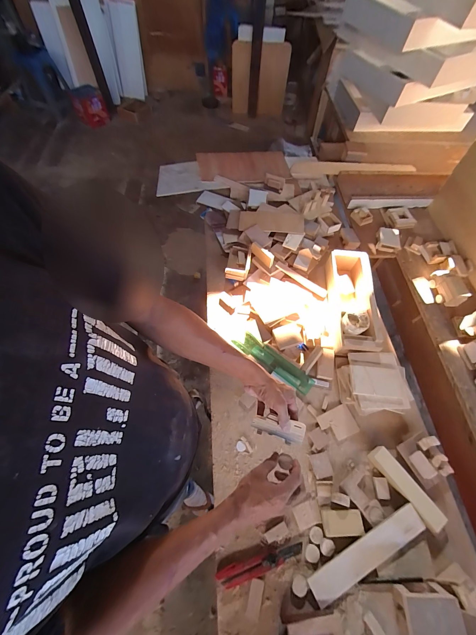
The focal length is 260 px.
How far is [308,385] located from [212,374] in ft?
0.833

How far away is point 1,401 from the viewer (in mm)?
175

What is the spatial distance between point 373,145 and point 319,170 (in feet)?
0.955

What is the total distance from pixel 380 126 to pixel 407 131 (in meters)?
0.162

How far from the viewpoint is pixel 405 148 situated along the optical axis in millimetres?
1114

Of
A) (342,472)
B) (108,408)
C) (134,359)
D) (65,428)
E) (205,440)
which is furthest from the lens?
(205,440)

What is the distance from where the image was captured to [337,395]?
0.676 metres

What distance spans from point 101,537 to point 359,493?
52.0cm

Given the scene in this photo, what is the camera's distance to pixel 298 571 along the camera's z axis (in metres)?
0.504

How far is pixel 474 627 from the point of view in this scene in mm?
481

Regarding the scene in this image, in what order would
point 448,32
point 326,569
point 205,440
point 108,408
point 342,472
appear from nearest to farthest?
1. point 108,408
2. point 326,569
3. point 342,472
4. point 448,32
5. point 205,440

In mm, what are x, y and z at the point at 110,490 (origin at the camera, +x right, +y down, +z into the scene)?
(-131, 178, 265)

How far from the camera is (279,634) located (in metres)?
0.454

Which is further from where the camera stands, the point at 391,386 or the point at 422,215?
the point at 422,215

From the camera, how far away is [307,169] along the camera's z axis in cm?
102.5

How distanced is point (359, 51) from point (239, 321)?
133.8cm

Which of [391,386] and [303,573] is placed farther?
[391,386]

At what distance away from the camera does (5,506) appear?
0.567ft

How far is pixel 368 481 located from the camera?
1.903 feet

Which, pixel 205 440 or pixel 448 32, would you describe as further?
pixel 205 440

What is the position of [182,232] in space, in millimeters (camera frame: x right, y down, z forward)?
(-398, -610, 1856)

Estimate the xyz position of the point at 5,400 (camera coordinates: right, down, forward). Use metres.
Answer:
(-0.160, 0.057, 0.178)

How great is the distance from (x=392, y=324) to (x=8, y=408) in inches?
72.53
